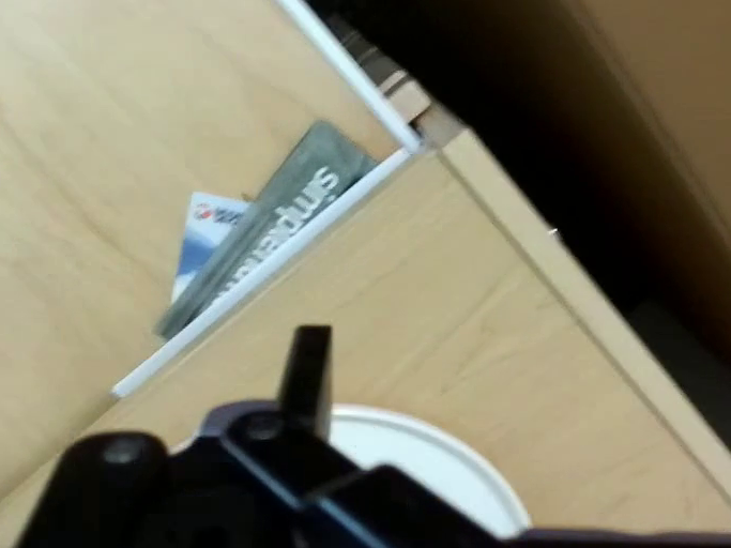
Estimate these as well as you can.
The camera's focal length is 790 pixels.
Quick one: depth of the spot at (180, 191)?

around 418 millimeters

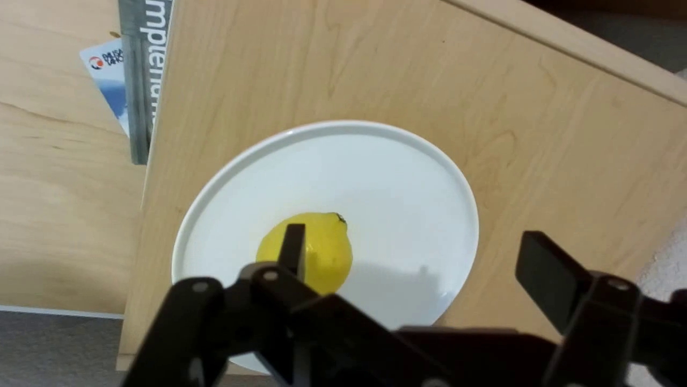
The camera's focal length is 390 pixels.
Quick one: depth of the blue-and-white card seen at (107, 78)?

around 276 millimeters

